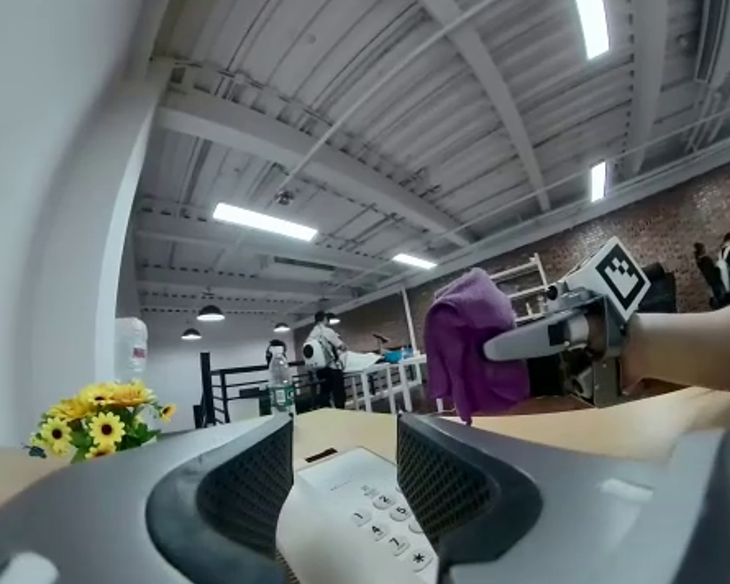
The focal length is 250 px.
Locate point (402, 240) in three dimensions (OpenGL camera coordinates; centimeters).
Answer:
(77.4, 105.3, -499.9)

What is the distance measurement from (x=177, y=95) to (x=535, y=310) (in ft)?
19.782

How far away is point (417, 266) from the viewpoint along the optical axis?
18.544 feet

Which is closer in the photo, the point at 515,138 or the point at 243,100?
the point at 243,100

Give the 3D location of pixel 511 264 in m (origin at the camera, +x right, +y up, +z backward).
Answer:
(3.063, 0.580, -4.864)

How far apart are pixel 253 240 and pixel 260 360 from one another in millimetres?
2879

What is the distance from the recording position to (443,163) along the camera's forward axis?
3.059 metres

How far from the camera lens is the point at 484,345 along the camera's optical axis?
0.225 m

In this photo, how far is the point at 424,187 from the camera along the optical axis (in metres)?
3.510

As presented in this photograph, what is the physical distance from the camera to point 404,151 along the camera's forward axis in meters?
2.777

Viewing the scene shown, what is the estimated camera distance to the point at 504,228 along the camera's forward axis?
4925 mm

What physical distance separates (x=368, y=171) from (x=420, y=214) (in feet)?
3.584

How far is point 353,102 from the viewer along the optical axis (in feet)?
6.618

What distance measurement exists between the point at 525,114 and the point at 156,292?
7.268 m

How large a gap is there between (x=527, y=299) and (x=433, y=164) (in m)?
3.363

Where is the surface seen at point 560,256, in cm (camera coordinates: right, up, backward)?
(384.8, 71.6, -426.2)

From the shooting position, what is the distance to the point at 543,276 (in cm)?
437.2

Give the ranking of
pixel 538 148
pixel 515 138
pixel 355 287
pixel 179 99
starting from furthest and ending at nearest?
1. pixel 355 287
2. pixel 538 148
3. pixel 515 138
4. pixel 179 99

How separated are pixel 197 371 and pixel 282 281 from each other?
9.506 feet

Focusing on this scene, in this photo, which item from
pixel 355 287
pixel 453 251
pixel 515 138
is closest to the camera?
pixel 515 138

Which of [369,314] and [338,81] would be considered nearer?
[338,81]

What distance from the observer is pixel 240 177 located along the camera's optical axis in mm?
2542
